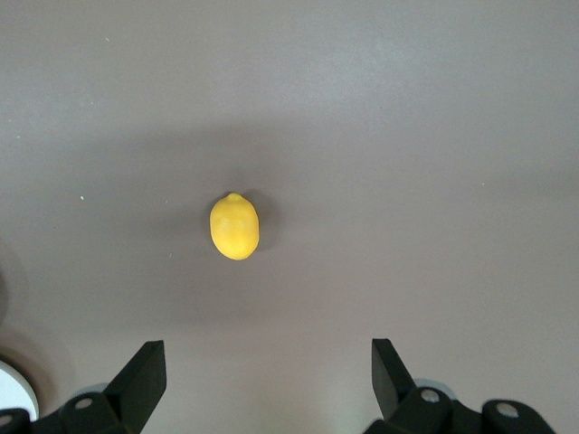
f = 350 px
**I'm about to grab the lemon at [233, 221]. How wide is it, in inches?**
2.5

